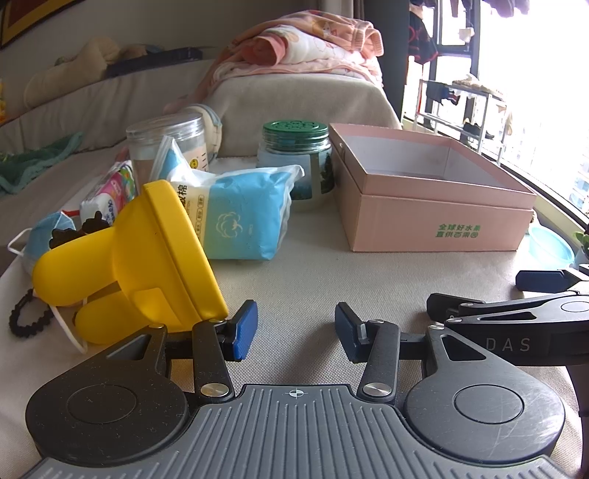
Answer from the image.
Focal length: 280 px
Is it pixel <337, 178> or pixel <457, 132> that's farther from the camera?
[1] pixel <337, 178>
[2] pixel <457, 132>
2
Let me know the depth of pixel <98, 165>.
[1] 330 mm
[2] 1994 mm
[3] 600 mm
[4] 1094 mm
3
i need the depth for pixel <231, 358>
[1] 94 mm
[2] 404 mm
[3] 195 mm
1
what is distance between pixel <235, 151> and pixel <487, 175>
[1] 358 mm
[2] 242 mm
1
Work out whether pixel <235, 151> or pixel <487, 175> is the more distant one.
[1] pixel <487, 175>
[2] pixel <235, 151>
2
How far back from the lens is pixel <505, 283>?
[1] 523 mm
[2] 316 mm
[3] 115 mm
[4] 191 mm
4
